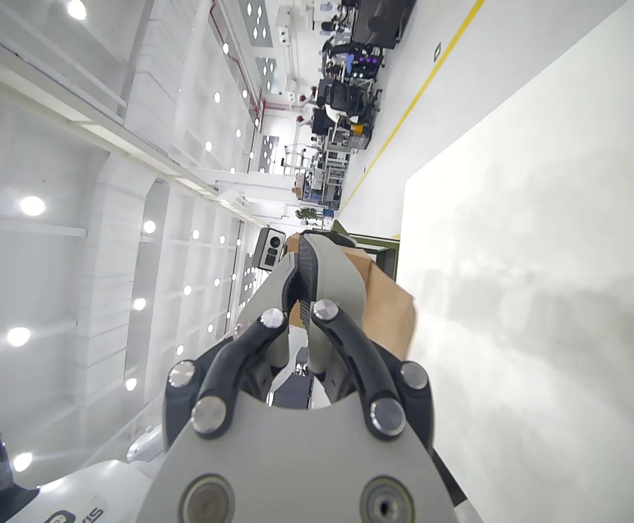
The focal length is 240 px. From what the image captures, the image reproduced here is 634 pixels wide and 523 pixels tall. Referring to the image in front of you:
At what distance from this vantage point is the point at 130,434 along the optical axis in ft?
11.98

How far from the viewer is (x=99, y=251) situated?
3363 mm

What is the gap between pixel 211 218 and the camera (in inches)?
215.64

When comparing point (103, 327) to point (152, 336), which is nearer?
point (103, 327)

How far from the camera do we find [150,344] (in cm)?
411.5

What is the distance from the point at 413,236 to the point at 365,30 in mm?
2719

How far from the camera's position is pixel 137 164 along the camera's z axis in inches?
146.77

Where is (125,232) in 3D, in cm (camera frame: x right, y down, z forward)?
(-312.4, -28.8, 375.0)

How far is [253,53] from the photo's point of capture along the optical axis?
215.91 inches

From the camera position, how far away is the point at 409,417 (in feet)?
0.20

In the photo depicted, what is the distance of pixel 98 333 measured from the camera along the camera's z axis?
132.89 inches

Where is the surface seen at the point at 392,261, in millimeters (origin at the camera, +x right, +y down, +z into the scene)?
(370, 53, 1126)

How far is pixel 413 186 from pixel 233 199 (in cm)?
444.3

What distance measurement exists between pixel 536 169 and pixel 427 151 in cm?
152.4

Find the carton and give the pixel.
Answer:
(391, 302)

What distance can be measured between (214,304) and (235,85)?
5251 mm

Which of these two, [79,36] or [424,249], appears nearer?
[424,249]

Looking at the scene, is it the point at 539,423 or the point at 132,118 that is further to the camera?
the point at 132,118
